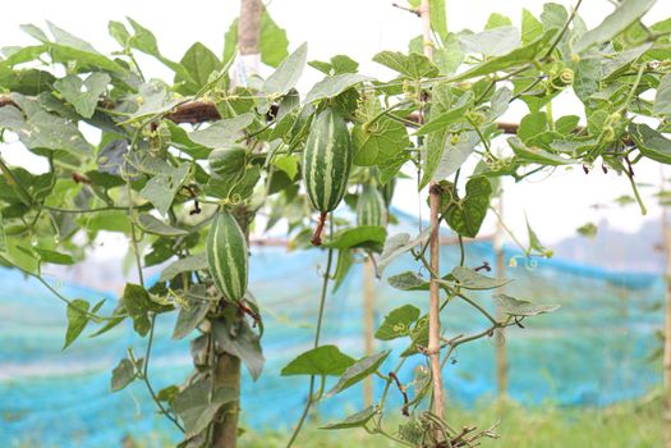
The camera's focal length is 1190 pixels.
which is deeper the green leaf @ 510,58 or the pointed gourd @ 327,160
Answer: The pointed gourd
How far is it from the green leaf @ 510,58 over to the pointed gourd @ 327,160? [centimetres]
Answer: 23.0 centimeters
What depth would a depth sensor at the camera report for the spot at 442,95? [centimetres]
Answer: 96.4 centimeters
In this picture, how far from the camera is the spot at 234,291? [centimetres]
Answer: 113.9 centimeters
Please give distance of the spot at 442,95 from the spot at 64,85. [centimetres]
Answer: 47.7 centimeters
